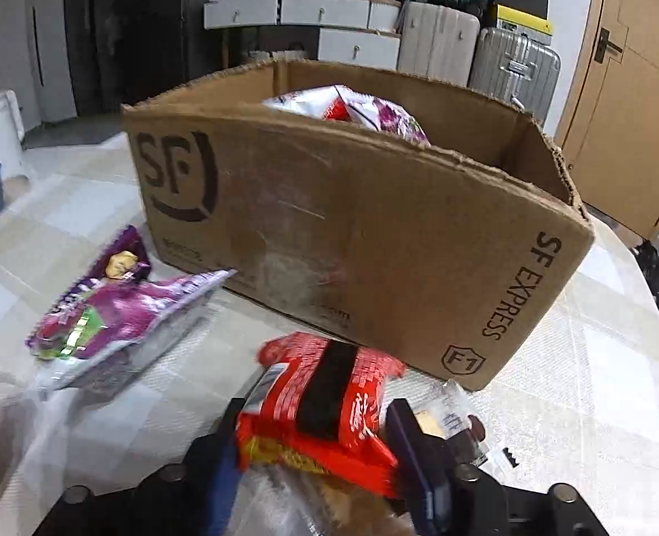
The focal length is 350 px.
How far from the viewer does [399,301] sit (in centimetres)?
13.7

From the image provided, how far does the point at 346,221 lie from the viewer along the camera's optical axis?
123mm

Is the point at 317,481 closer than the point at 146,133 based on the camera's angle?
Yes

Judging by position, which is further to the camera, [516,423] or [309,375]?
[516,423]

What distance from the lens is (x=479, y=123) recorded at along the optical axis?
22.2 centimetres

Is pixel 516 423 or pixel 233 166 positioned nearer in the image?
pixel 233 166

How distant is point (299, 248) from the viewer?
143mm

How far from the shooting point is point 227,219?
0.15 metres

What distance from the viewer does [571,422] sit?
0.16 metres

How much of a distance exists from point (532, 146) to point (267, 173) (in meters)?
0.16

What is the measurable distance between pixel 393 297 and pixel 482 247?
0.149 ft

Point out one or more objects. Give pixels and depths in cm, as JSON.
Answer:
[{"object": "red snack packet", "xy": [331, 401], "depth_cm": 10.9}]

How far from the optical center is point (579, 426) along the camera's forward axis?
154 mm

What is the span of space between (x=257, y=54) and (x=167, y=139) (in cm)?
182.4

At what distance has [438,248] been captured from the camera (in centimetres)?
11.3

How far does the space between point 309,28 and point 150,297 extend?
1829mm

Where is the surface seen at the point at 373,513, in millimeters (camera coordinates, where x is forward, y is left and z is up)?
(102, -17, -88)

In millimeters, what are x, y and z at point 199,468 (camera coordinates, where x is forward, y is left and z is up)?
(72, 33, -50)
